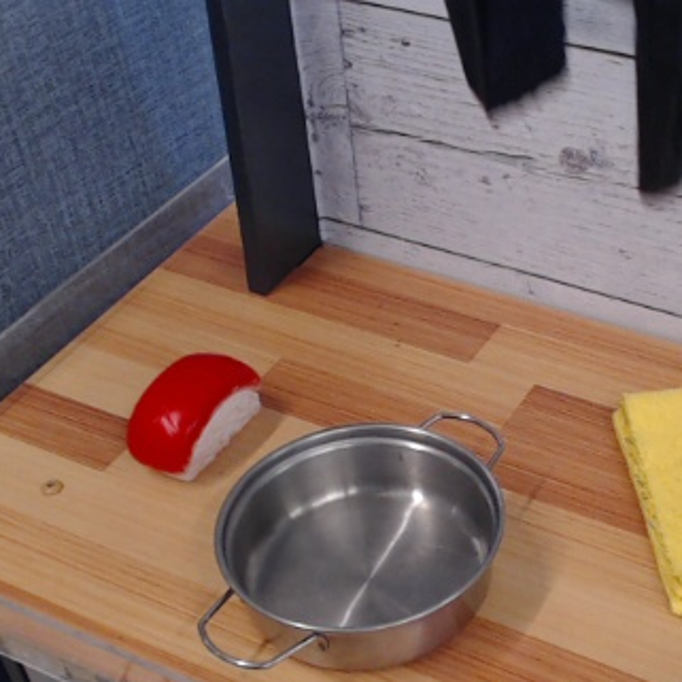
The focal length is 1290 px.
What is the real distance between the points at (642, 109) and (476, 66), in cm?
5.6
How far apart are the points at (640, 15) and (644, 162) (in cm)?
3.4
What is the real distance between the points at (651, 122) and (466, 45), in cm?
6.0
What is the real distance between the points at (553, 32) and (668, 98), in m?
0.067
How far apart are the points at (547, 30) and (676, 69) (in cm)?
7.0
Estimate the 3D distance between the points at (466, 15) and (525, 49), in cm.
2.1
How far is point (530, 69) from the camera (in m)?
0.316
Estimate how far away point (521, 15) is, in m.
0.305
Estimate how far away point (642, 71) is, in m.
0.262
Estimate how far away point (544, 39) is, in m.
0.314
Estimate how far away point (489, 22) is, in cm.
29.9
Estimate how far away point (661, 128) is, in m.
0.268
